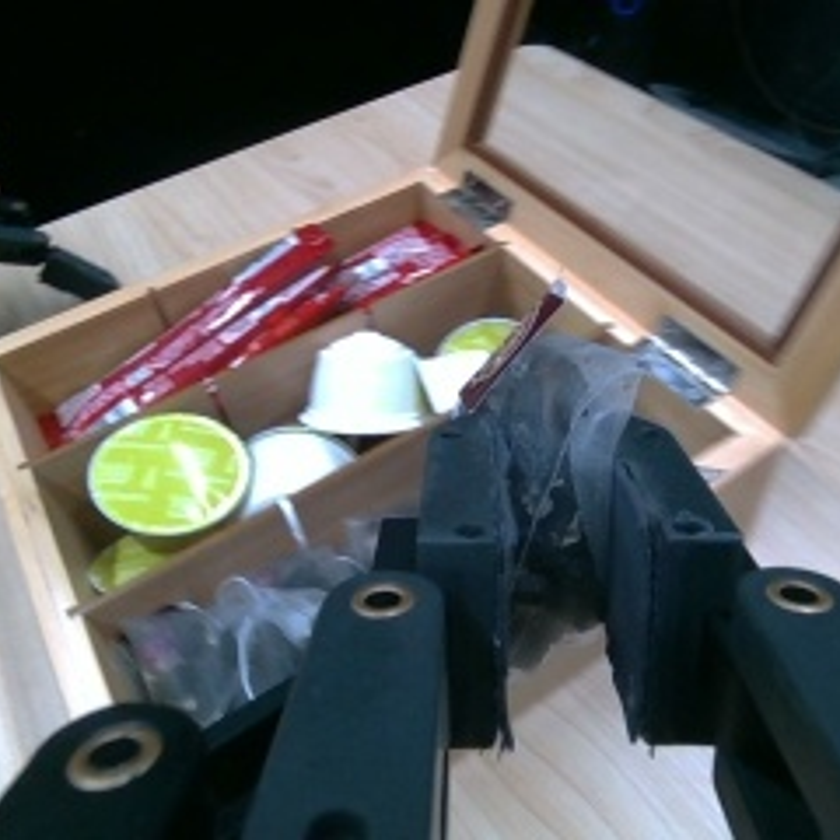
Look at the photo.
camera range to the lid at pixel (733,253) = 274 millimeters
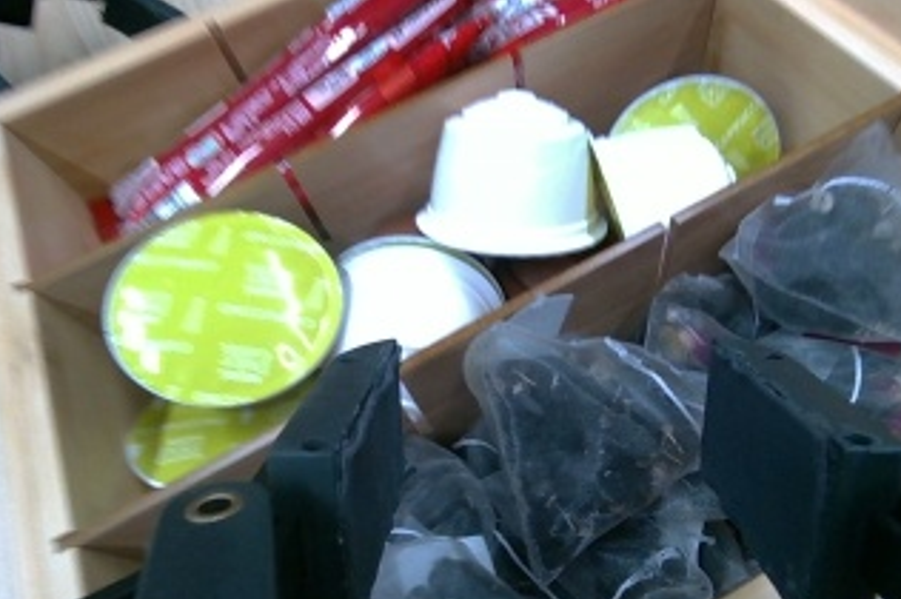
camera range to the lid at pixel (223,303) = 146 millimeters
